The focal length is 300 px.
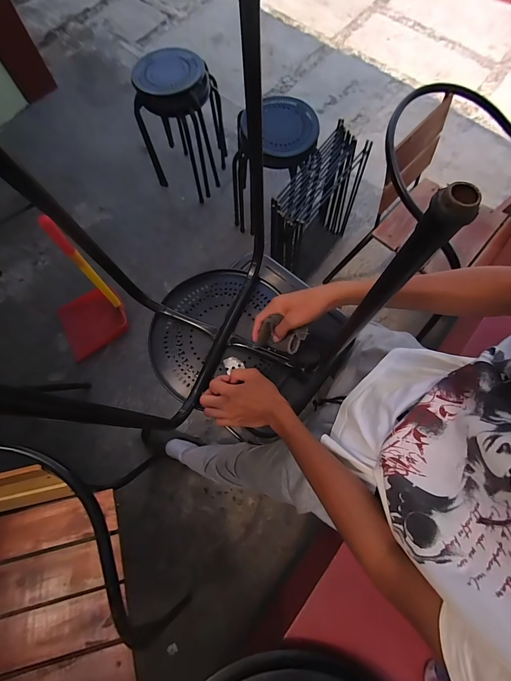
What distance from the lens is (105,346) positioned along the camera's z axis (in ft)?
4.219

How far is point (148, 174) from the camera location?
160.5cm

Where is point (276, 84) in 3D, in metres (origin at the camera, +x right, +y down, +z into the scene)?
(0.151, -1.813, 2.146)

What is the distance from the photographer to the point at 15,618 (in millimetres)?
712

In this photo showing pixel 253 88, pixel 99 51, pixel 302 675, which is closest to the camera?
pixel 253 88

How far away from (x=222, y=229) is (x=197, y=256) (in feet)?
0.663

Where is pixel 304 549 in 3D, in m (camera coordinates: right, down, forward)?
(0.183, 0.785, 1.134)

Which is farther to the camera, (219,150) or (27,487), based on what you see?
(219,150)

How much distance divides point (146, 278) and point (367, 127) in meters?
1.759

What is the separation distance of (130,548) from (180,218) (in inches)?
56.52

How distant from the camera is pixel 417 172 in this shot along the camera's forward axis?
1.061 meters

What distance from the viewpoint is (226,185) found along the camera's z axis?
1545 millimetres

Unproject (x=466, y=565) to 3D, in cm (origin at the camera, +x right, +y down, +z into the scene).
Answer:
(16.7, 17.8, 23.8)

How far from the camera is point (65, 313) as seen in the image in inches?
48.27

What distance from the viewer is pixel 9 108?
1655 mm

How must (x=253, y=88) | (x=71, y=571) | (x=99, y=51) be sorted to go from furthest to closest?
(x=99, y=51) > (x=71, y=571) > (x=253, y=88)

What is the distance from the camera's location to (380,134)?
6.554 ft

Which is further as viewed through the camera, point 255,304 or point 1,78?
point 1,78

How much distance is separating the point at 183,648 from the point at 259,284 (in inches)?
50.50

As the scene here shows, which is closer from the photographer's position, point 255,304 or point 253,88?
point 253,88

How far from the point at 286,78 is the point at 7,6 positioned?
158.1 cm

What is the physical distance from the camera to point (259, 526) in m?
1.161

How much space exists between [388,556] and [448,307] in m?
0.328
